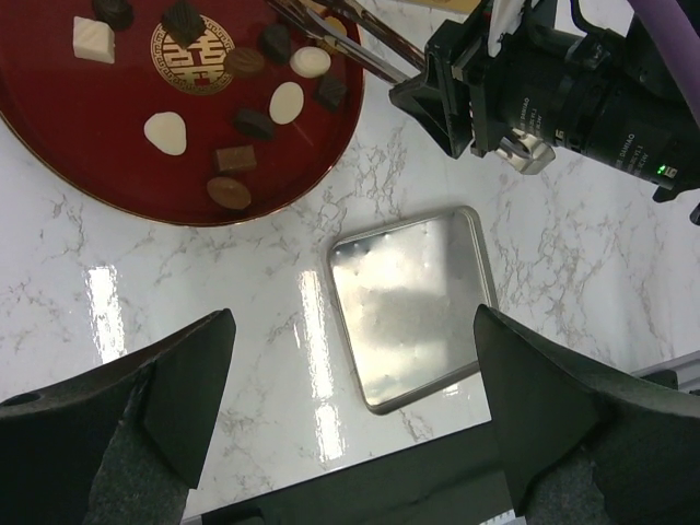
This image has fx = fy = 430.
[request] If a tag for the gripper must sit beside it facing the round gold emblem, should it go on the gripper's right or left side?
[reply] Left
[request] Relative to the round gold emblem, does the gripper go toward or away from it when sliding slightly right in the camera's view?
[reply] Away from
